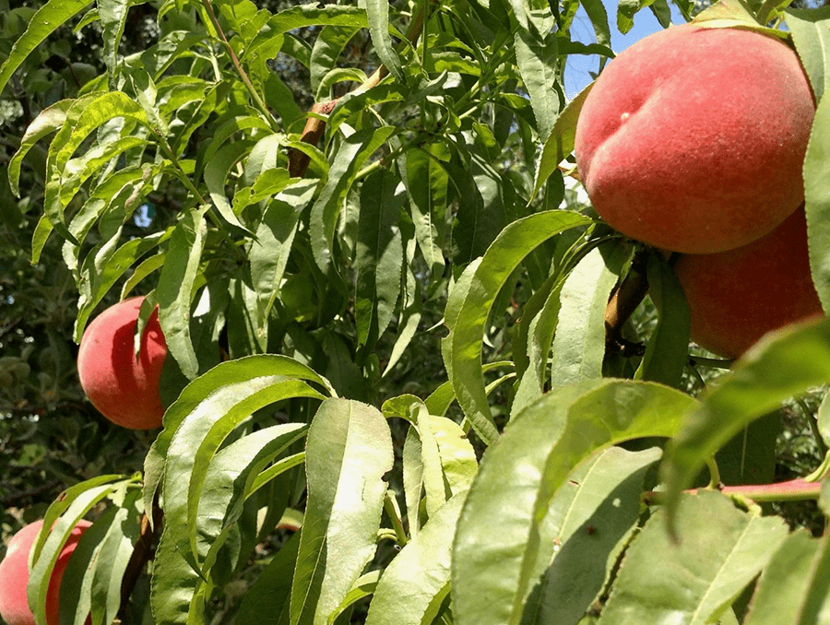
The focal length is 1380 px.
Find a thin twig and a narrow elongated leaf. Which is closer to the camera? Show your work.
Thin twig: at (329, 105), depth: about 64.4 cm
Narrow elongated leaf: at (480, 303), depth: about 43.7 cm
Comparison: 43.7 < 64.4
Closer: narrow elongated leaf
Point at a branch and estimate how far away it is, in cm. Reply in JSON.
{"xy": [755, 492], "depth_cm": 36.0}
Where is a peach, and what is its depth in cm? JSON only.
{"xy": [696, 138], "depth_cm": 39.9}
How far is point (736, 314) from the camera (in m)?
0.437
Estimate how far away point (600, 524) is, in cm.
35.1
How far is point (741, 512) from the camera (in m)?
0.341
